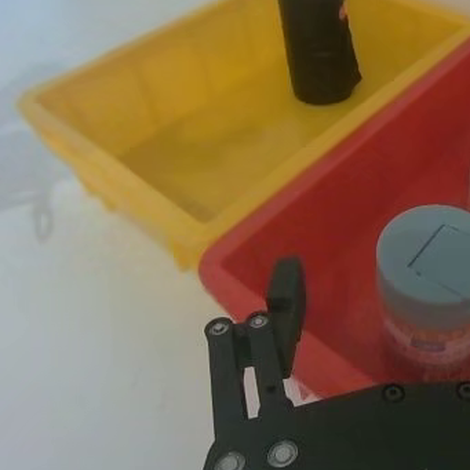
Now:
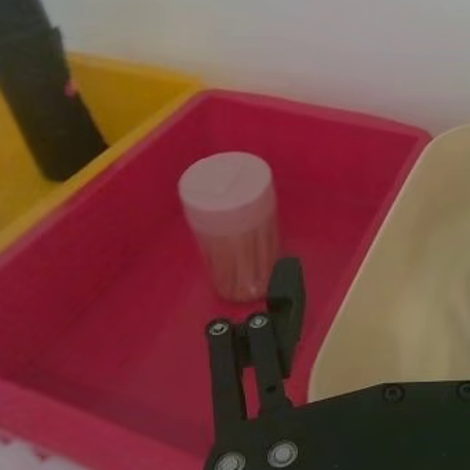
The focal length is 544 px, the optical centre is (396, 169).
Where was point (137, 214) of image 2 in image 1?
[397, 161]
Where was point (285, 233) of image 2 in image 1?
out of view
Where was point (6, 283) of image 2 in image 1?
[288, 217]
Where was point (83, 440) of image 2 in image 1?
hidden
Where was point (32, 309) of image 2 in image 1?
[301, 245]
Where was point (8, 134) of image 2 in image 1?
[266, 47]
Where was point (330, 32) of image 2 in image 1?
out of view
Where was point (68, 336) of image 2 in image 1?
[320, 275]
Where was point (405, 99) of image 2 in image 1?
out of view
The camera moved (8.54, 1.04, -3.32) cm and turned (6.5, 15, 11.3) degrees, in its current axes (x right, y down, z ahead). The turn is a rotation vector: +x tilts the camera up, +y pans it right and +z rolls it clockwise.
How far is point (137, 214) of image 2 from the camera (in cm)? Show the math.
Match in image 1: (397, 161)
Lens distortion: small
Without the rotation = (397, 161) rotated by (-6.5, -15, -11.3) degrees = (256, 238)
Parallax in x = 256 - 137 = 119 px
Pixels from centre = 256 - 396 = -140 px
Depth = (focal length × move right - pixels from centre × move ahead) / parallax = (544 × 8.54 - (-140) × (-3.32)) / 119 = (4645.76 - 464.8) / 119 = 4180.96 / 119 = 35.1 cm
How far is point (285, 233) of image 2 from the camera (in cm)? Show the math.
Match in image 1: out of view, so can't triangulate
Estimated depth ≈ 37.3 cm
